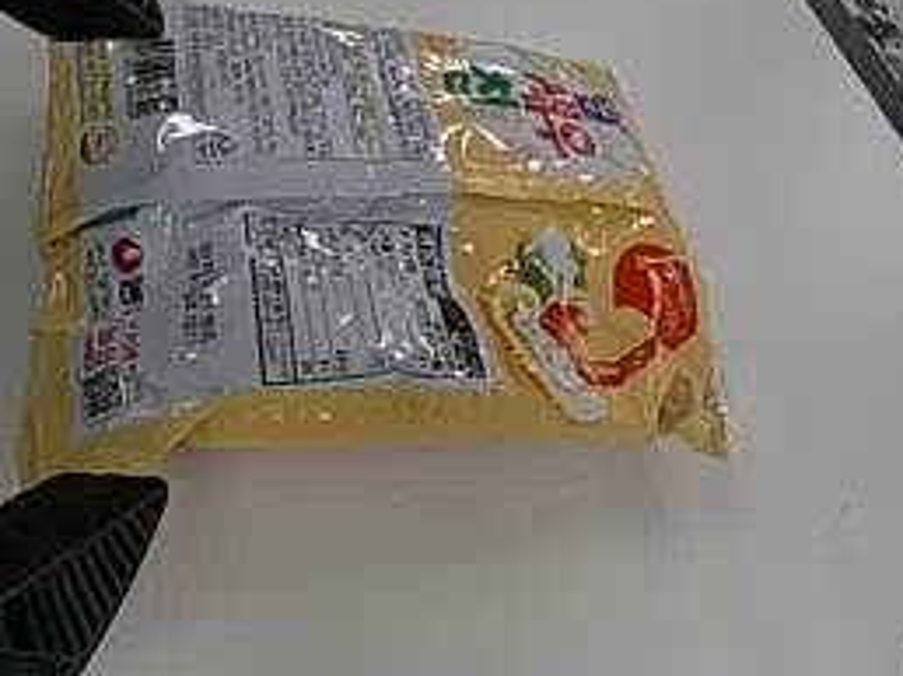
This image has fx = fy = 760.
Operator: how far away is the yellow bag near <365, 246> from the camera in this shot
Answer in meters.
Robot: Depth: 0.229 m.
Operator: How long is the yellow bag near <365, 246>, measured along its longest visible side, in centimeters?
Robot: Best guess, 21.3 cm.
